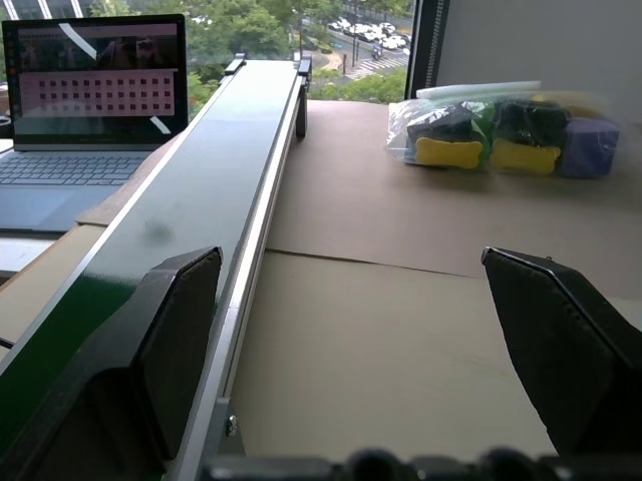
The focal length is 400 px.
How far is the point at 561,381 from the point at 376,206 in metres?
0.315

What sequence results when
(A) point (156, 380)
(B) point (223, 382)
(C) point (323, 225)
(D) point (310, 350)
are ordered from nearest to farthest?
1. (A) point (156, 380)
2. (B) point (223, 382)
3. (D) point (310, 350)
4. (C) point (323, 225)

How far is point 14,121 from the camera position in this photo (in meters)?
0.539

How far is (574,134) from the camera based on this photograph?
15.97 inches

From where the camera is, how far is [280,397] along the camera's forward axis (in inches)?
8.60

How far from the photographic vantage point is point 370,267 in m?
0.310

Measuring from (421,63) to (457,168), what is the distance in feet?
1.262

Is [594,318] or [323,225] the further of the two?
[323,225]

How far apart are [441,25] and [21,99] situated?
0.671 m

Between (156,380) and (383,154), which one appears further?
(383,154)

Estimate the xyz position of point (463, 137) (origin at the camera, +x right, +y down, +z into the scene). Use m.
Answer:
(0.153, -0.112, 0.420)

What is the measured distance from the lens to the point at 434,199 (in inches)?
15.47

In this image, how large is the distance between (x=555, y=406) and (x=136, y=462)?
0.075 metres

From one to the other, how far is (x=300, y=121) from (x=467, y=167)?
218 mm

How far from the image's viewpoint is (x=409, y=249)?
0.327 metres

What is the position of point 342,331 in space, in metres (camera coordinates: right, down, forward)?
(0.015, 0.058, 0.258)

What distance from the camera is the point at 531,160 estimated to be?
425 mm

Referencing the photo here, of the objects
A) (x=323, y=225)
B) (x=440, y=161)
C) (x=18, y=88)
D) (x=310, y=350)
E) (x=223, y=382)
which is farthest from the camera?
(x=18, y=88)

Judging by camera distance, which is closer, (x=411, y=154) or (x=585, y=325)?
(x=585, y=325)

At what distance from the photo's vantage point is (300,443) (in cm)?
19.7

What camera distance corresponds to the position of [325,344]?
0.817ft

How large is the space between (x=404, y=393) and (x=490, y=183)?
281 mm

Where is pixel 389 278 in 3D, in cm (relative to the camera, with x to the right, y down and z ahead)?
(5.2, 2.7, 29.9)
